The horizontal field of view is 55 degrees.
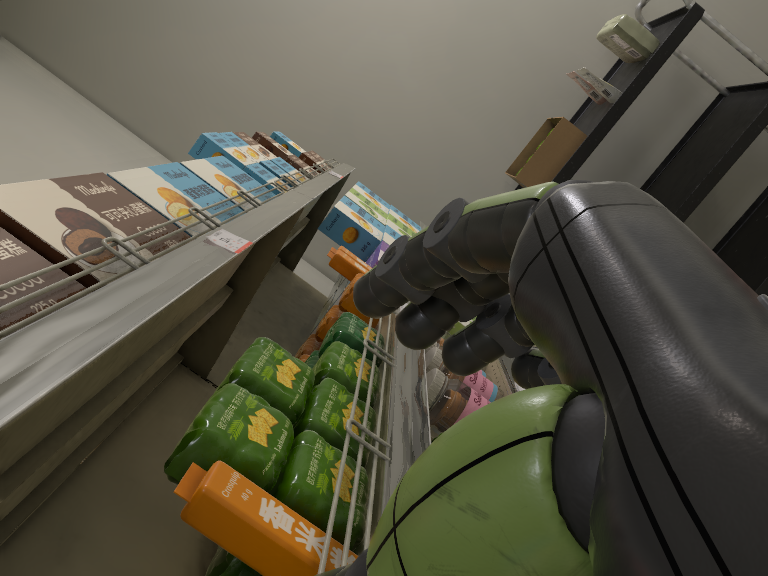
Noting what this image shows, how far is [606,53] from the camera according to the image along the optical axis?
8.516 feet

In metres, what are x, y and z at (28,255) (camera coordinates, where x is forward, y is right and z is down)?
(0.505, -0.244, -0.022)

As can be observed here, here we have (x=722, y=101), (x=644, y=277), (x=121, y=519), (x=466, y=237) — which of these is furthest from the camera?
(x=722, y=101)

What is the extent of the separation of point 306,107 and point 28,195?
2167 millimetres

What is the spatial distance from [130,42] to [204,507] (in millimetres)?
2583

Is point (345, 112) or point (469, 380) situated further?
point (345, 112)

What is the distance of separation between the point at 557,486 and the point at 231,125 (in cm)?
273.1

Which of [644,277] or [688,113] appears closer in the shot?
[644,277]

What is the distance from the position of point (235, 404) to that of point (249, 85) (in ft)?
7.63

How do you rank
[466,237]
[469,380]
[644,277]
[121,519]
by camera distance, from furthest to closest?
[469,380] > [121,519] > [466,237] > [644,277]

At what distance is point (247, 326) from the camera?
1.73 meters

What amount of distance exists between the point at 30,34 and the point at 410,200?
58.71 inches

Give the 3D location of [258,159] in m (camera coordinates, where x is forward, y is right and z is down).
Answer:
(1.470, -0.251, -0.257)

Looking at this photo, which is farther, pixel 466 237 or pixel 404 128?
pixel 404 128

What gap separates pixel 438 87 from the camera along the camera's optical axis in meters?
2.64

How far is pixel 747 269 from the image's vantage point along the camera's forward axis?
2.40 meters

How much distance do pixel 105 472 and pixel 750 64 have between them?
2.53 metres

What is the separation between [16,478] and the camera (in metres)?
0.60

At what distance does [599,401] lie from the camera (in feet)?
0.33

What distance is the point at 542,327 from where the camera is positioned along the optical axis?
11.9cm

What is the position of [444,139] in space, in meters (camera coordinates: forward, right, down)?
(2.677, 0.220, -0.540)

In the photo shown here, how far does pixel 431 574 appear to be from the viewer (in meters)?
0.10

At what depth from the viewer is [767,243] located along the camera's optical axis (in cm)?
239.3
